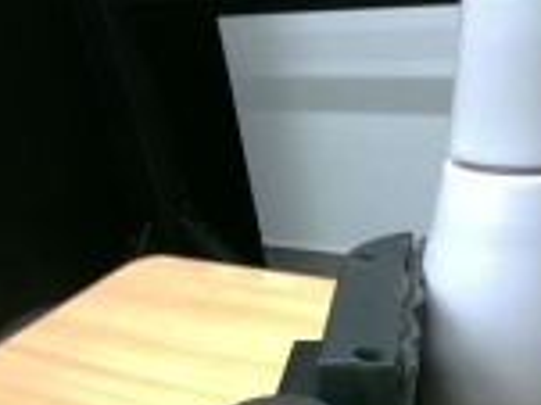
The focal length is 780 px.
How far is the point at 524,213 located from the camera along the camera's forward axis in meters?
0.086

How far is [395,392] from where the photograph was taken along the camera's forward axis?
0.074m

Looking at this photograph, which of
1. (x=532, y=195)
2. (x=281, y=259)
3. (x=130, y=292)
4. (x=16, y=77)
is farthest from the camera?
(x=281, y=259)

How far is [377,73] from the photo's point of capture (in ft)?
4.873

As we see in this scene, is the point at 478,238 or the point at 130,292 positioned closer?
the point at 478,238

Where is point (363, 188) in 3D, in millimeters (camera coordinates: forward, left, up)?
(1607, -195, 29)

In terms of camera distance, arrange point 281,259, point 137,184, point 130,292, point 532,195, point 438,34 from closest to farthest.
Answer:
point 532,195, point 130,292, point 438,34, point 137,184, point 281,259

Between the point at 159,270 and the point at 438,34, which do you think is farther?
the point at 438,34

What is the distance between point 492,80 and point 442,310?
2.8cm

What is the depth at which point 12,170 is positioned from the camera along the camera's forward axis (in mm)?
1480

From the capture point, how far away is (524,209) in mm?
86

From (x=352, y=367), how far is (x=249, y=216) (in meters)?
1.599

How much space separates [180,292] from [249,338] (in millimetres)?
99

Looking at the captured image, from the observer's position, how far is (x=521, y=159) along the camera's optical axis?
0.282 ft

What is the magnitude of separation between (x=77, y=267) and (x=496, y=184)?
1575 mm

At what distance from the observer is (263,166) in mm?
1742

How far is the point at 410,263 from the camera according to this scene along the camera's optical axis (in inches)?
4.05

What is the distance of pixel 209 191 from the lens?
1.664 metres

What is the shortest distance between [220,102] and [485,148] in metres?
1.507

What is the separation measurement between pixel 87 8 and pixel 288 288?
108.0 centimetres

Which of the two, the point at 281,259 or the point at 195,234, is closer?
the point at 195,234

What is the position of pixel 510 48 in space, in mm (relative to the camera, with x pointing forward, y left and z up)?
(85, -27, 17)

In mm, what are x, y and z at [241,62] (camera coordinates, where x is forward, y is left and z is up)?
(1666, 49, 285)
